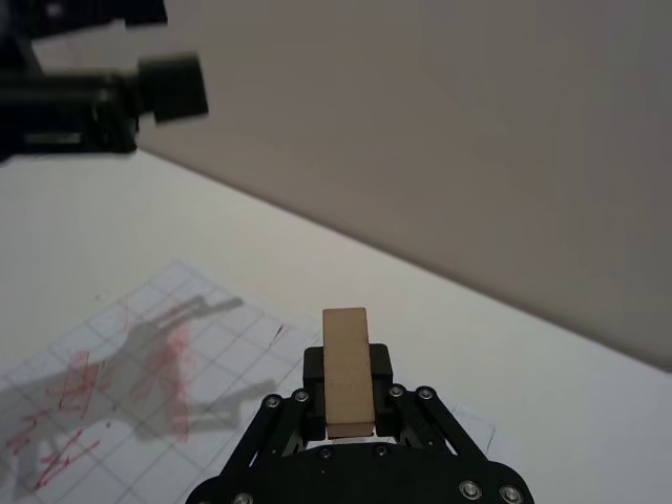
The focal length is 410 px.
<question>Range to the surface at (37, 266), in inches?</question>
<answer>The camera is 13.8in from the surface at (37, 266).</answer>
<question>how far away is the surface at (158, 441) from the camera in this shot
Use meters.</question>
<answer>Around 0.243m.</answer>
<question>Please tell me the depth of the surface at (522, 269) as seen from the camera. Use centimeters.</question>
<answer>Depth: 32.2cm.</answer>
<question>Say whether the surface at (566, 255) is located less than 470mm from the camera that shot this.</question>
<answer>Yes.</answer>
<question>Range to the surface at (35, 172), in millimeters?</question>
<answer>Roughly 448mm.</answer>
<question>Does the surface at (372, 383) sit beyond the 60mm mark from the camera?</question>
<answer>Yes.</answer>
